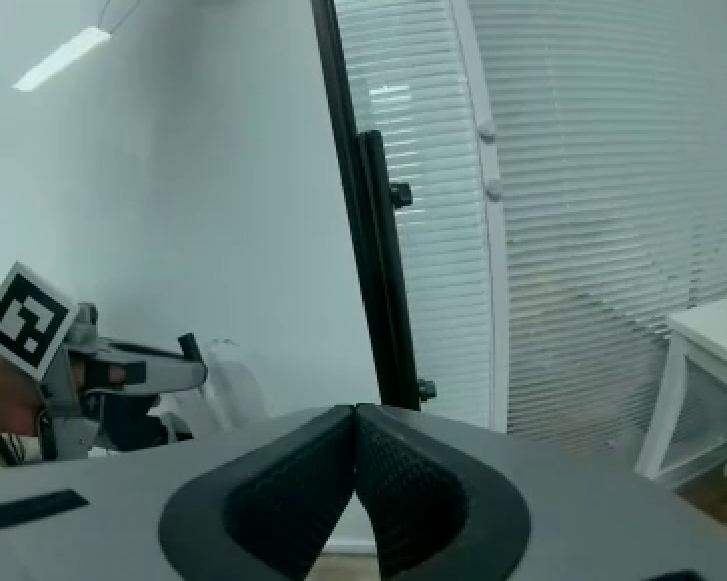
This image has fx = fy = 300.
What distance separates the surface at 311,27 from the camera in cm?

Around 21.7 cm

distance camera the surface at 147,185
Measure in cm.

Around 27.2 cm

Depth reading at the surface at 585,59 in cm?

Around 42.1 cm

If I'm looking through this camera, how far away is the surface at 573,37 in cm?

Around 40.8 cm

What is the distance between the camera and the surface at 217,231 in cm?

Around 28.1 cm

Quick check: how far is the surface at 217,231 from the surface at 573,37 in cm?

Around 73.8 cm

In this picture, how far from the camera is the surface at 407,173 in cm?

Around 52.8 cm

